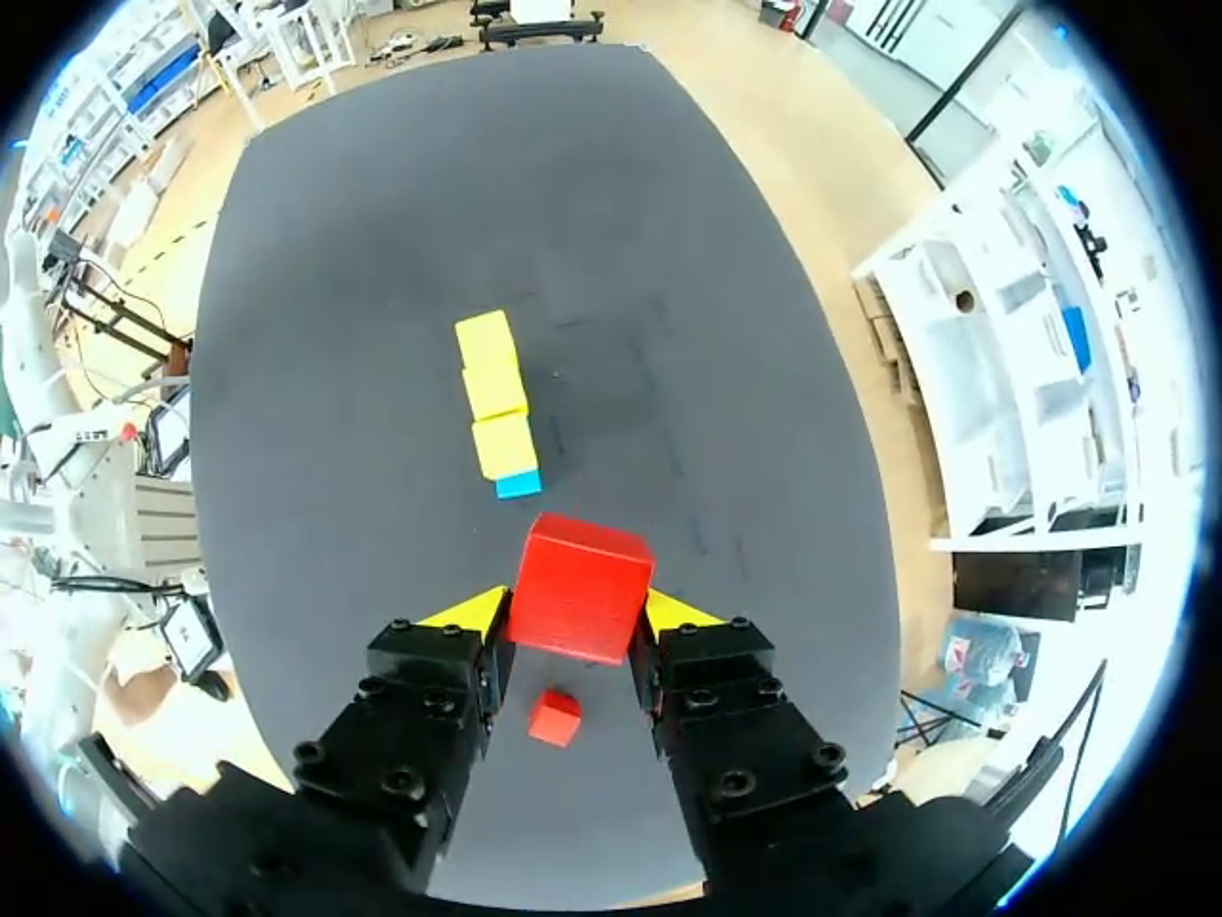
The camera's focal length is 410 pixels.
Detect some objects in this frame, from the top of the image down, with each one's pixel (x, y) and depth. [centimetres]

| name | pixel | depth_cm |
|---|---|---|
| yellow cube | [484, 339] | 22.3 |
| yellow cube | [493, 390] | 21.8 |
| yellow cube | [505, 446] | 21.3 |
| blue cube | [529, 482] | 26.8 |

